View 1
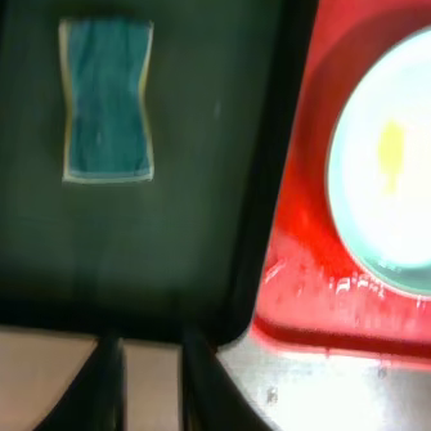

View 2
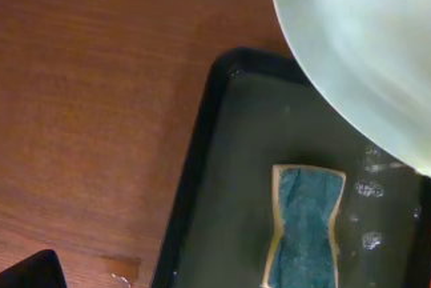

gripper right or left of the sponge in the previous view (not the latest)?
Right
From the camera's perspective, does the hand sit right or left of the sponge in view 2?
Left
